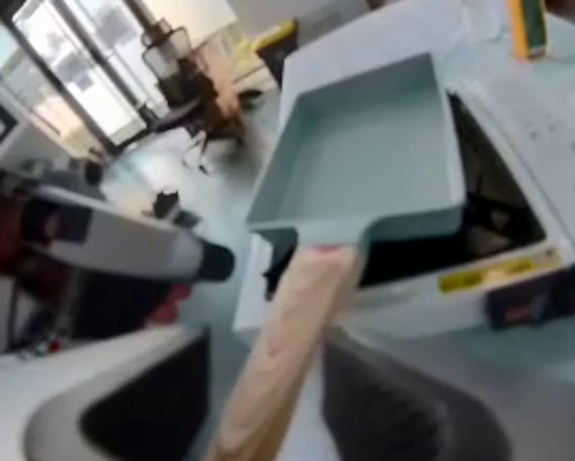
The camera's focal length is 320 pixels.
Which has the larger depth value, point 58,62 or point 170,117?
point 58,62

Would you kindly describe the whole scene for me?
A gripper holds a shallow, grey-blue rectangular pan by its wooden handle above a white surface with a dark opening in it. Behind it is a bright room with a grey floor, an office chair and large windows or glass doors. The view is tilted and somewhat blurry.

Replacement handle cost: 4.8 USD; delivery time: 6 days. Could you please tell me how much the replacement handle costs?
The replacement handle costs 4.8 USD.

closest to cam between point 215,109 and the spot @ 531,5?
the spot @ 531,5

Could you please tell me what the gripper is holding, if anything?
The gripper is holding the light wooden handle of a grey-blue rectangular pan.

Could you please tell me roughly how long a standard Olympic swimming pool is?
A standard Olympic swimming pool is 50 metres long.

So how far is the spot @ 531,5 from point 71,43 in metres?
4.40 m

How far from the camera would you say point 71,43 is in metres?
2.93 m

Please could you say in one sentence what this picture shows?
The picture shows a gripper holding an empty grey-blue pan with a wooden handle in a bright indoor workspace with an office chair in the background.

